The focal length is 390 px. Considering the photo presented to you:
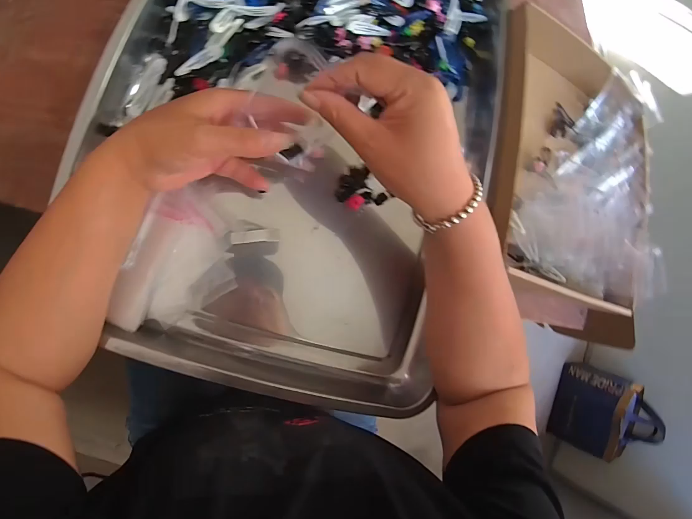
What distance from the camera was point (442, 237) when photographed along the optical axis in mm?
266

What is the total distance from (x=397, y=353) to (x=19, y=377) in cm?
34.4

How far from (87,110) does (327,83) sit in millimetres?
202

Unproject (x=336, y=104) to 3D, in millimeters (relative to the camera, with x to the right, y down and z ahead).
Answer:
(-4, -94, 220)

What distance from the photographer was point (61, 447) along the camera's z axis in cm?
17.6

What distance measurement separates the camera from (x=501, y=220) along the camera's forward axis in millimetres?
333

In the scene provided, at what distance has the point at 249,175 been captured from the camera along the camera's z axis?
299mm

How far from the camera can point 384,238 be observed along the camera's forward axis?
412 millimetres

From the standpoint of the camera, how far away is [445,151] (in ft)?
0.71

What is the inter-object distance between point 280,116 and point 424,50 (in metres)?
0.19

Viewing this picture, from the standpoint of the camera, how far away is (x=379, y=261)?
1.380ft

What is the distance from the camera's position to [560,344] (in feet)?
3.91

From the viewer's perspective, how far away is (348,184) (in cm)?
35.5

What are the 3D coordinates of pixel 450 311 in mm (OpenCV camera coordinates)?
(80, 40, 285)

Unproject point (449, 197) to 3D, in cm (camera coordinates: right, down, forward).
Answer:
(6.5, -3.7, 22.9)
